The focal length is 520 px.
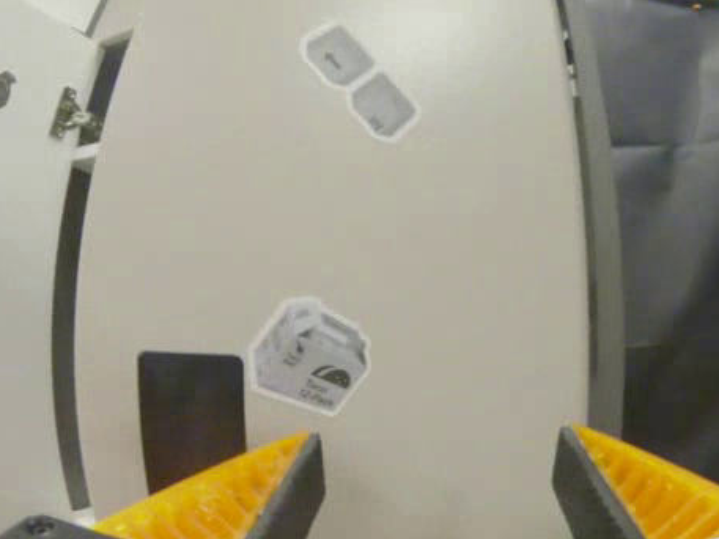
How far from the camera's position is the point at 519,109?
26.4cm

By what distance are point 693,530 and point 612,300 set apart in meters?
0.201

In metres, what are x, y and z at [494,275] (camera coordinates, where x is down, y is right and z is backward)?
(0.004, 0.068, -0.249)

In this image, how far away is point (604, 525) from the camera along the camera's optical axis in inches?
3.73

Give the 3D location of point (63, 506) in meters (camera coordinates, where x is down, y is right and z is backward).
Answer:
(0.285, -0.321, -0.407)

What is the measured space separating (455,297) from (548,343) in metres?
0.061

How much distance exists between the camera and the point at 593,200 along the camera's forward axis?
26.2cm

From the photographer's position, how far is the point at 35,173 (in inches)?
16.14

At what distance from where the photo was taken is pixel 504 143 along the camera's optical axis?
0.258 meters

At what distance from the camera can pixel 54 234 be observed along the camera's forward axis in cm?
44.0

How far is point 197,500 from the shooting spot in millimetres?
110

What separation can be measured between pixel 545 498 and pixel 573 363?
0.090 metres

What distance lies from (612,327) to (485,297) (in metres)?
0.083

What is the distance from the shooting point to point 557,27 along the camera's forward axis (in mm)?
283

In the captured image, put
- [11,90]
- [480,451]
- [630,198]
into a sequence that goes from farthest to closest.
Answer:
1. [630,198]
2. [11,90]
3. [480,451]

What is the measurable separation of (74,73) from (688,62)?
952mm

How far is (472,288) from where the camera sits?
9.65 inches

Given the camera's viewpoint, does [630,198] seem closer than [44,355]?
No

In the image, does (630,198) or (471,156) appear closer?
(471,156)

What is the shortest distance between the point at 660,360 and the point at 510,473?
0.572 metres

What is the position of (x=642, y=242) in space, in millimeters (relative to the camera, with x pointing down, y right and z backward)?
(-42, 434, -688)

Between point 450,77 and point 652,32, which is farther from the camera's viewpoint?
point 652,32

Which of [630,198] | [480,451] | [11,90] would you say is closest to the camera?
[480,451]
